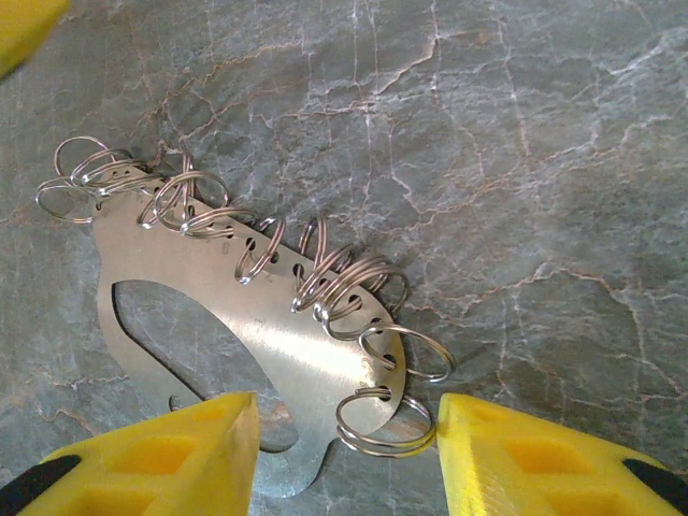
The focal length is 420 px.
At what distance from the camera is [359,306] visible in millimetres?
110

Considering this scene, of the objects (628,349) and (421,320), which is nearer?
(628,349)

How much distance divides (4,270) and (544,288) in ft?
0.887

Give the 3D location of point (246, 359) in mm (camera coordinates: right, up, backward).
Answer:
(-33, -34, -135)

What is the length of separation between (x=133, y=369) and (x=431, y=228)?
5.32 inches

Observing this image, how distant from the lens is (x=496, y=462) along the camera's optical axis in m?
0.063

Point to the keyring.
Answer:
(270, 344)

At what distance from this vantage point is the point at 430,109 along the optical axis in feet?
0.330

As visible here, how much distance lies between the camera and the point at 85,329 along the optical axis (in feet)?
0.612

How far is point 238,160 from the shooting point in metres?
0.134

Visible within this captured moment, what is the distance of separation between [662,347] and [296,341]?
0.087 meters

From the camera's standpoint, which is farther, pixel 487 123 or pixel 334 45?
pixel 334 45

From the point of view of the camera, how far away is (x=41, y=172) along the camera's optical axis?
20.5 centimetres

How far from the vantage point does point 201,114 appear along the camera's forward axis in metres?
0.143

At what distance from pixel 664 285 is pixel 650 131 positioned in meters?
0.029

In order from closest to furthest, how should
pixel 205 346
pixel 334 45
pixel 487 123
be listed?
pixel 487 123
pixel 334 45
pixel 205 346

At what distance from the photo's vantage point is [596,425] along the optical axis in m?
0.084

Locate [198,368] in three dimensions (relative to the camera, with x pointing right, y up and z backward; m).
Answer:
(-0.053, -0.040, -0.147)
